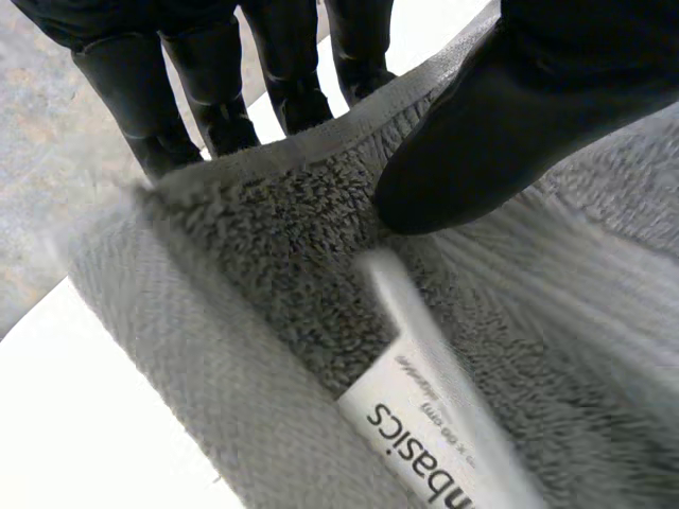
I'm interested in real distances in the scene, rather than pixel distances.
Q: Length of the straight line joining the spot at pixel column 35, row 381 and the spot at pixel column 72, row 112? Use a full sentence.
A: The spot at pixel column 35, row 381 and the spot at pixel column 72, row 112 sit about 33 cm from each other.
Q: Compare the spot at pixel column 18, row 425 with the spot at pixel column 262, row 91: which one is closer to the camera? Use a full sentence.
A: Of the spot at pixel column 18, row 425 and the spot at pixel column 262, row 91, the one in front from the camera's view is the spot at pixel column 18, row 425.
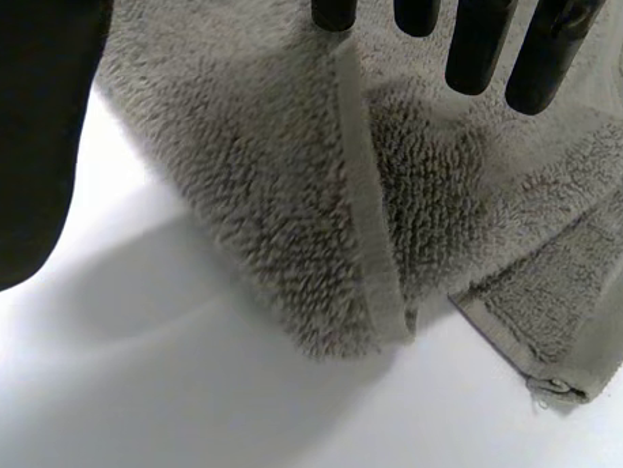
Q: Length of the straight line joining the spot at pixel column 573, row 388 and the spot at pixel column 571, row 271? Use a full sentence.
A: The spot at pixel column 573, row 388 and the spot at pixel column 571, row 271 sit about 4 cm from each other.
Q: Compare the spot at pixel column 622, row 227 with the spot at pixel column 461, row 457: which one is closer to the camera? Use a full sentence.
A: Of the spot at pixel column 622, row 227 and the spot at pixel column 461, row 457, the one in front from the camera's view is the spot at pixel column 461, row 457.
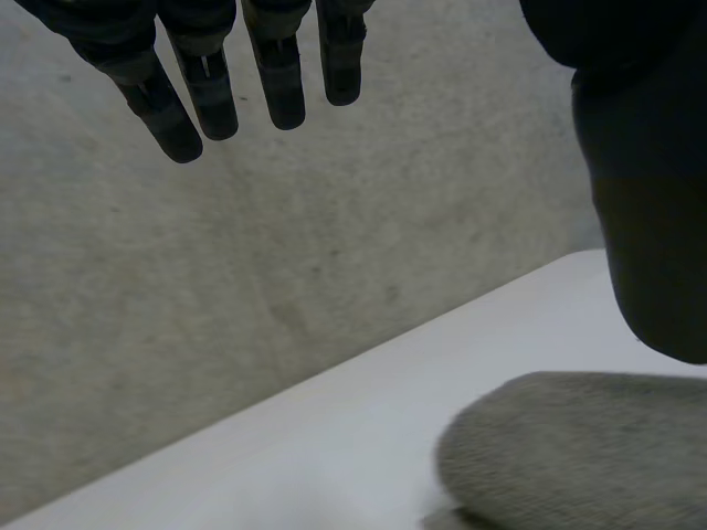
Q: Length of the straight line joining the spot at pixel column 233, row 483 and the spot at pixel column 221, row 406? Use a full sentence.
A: The spot at pixel column 233, row 483 and the spot at pixel column 221, row 406 sit about 20 cm from each other.
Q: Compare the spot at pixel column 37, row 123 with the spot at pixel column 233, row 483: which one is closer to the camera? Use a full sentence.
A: Of the spot at pixel column 37, row 123 and the spot at pixel column 233, row 483, the one in front from the camera's view is the spot at pixel column 233, row 483.
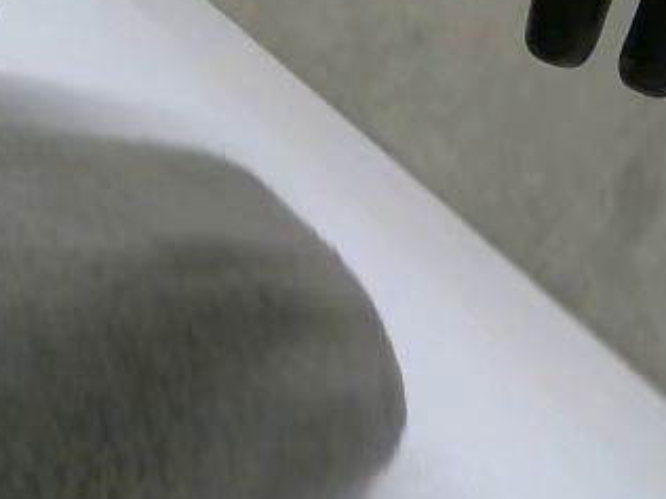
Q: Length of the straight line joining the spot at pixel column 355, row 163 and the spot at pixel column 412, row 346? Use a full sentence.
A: The spot at pixel column 355, row 163 and the spot at pixel column 412, row 346 sit about 27 cm from each other.
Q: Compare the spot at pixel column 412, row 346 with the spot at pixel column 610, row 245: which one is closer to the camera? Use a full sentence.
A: Of the spot at pixel column 412, row 346 and the spot at pixel column 610, row 245, the one in front from the camera's view is the spot at pixel column 412, row 346.
